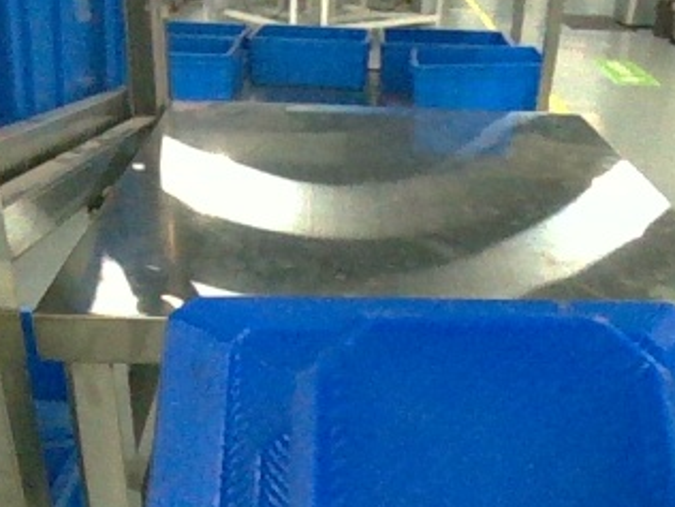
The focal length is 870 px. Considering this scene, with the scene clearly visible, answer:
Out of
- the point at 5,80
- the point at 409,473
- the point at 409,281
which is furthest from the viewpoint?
the point at 5,80

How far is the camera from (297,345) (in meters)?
0.066

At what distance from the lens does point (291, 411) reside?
0.064 metres

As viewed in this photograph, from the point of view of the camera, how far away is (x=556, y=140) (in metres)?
1.080

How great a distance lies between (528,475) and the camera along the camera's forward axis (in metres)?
0.062

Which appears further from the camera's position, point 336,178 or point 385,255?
point 336,178

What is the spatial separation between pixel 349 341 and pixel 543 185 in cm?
88.2

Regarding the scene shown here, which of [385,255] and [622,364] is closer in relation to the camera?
[622,364]

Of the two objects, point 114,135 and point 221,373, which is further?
point 114,135

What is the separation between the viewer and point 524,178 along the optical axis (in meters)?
0.932

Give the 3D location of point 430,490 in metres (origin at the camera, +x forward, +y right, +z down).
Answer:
(0.062, 0.007, 0.017)

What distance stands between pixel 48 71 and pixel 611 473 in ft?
3.171

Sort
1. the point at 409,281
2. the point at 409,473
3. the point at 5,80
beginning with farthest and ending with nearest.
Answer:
the point at 5,80, the point at 409,281, the point at 409,473

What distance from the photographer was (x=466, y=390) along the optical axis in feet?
0.213

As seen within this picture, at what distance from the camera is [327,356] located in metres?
0.066

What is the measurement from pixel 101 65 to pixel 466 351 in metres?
1.144

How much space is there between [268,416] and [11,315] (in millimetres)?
533

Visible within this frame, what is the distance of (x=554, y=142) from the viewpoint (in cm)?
107.0

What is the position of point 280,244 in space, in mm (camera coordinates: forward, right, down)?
(747, -48, -6)

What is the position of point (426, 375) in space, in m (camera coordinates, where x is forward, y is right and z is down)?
(0.065, 0.007, 0.009)

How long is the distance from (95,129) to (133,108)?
0.477 feet

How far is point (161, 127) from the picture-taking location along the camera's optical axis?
1.066 metres

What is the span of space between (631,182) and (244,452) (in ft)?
3.047
